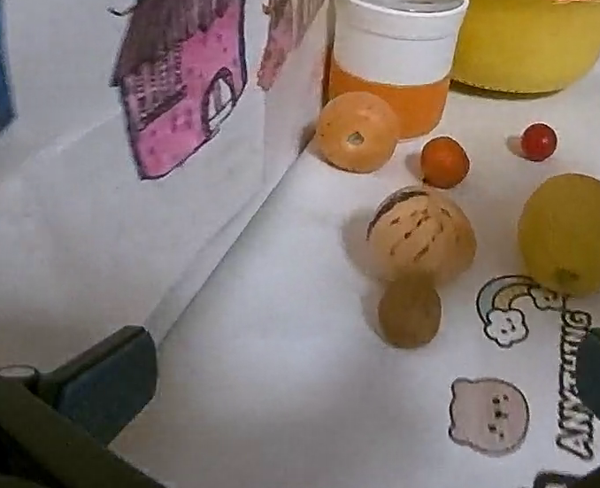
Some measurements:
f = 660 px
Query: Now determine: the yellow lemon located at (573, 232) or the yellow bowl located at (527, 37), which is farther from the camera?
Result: The yellow bowl.
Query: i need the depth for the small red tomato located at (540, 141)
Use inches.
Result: 16 inches.
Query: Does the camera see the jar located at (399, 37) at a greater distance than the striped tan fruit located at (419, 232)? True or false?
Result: True.
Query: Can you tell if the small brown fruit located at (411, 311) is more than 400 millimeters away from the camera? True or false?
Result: False.
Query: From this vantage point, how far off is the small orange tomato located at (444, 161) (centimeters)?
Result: 37 centimeters.
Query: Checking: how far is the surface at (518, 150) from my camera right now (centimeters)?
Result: 42 centimeters.
